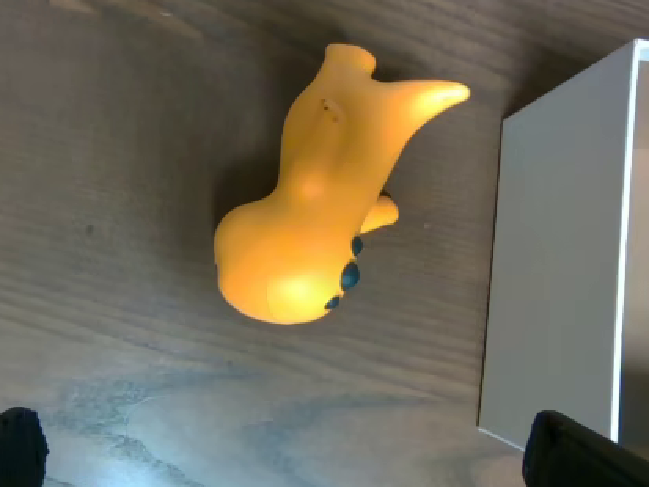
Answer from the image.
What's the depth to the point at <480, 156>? That's 12.6 in.
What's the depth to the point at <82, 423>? That's 9.9 in.
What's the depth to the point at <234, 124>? That's 11.3 in.
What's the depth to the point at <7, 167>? That's 10.1 in.
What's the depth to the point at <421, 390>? That's 11.6 in.
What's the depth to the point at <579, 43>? That's 13.5 in.
